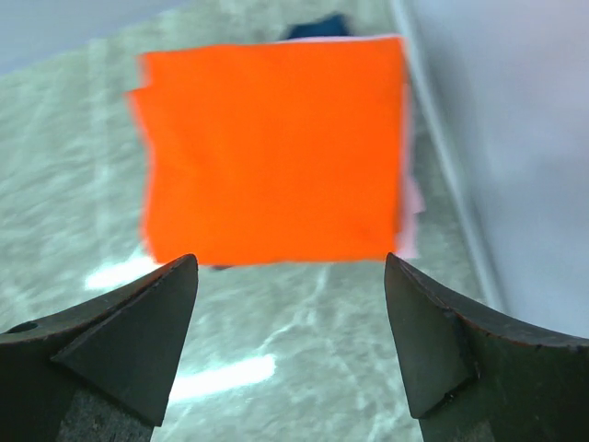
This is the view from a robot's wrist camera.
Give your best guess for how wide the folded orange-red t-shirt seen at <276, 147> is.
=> Around 22.6 centimeters.
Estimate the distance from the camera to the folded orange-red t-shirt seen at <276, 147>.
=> Around 30.8 centimeters.
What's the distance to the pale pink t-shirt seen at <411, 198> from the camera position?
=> Around 31.1 centimeters.
